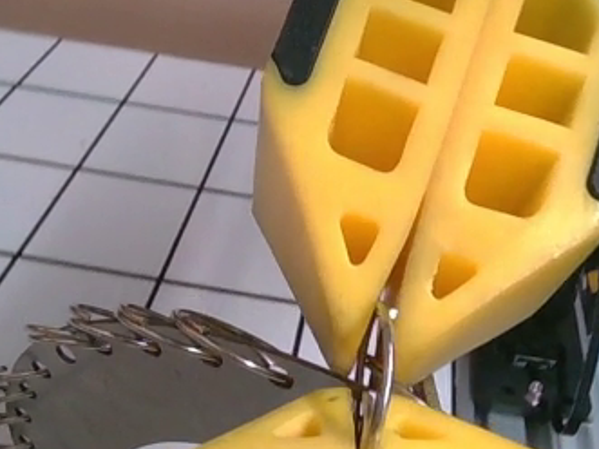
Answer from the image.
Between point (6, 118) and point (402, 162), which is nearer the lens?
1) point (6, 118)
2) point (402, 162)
2
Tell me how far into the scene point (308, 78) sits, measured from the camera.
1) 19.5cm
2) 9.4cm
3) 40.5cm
2
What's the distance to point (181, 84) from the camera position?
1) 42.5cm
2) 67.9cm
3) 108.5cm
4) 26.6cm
2
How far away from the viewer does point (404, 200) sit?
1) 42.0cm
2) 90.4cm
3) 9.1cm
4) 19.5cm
3
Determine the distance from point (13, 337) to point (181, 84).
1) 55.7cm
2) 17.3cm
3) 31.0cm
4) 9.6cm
3
